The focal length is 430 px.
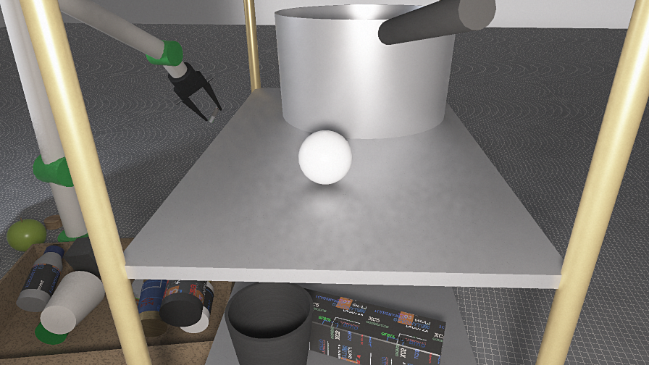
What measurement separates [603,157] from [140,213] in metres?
1.09

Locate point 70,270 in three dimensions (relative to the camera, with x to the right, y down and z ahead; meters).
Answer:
(-0.513, 0.178, 0.879)

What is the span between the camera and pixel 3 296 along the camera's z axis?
29.55 inches

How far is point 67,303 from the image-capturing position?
65.6cm

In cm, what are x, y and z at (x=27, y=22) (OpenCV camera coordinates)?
(-13.1, -7.1, 19.2)

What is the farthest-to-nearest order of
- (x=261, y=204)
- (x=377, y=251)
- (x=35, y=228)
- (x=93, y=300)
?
(x=35, y=228)
(x=93, y=300)
(x=261, y=204)
(x=377, y=251)

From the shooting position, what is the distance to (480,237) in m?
0.28

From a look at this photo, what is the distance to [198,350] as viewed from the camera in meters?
0.62

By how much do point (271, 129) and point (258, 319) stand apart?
198 mm

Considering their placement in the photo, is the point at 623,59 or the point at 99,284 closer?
the point at 623,59

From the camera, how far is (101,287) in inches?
28.55

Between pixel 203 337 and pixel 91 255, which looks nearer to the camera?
pixel 203 337

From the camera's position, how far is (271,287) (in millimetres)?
399

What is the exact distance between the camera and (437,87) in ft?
1.48

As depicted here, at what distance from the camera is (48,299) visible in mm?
704

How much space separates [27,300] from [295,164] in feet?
1.89

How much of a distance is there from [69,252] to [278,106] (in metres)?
0.51
